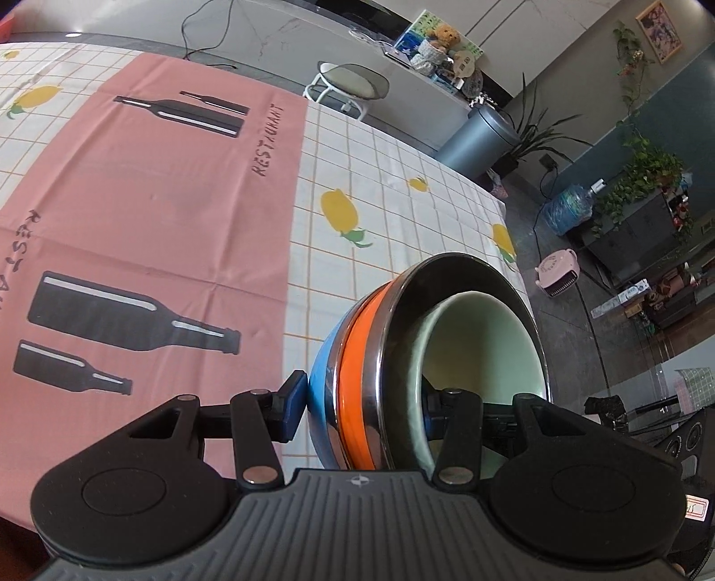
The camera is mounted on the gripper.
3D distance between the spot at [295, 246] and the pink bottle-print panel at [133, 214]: 0.153 m.
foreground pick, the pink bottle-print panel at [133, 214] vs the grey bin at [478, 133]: The pink bottle-print panel.
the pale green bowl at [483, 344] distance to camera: 0.158 m.
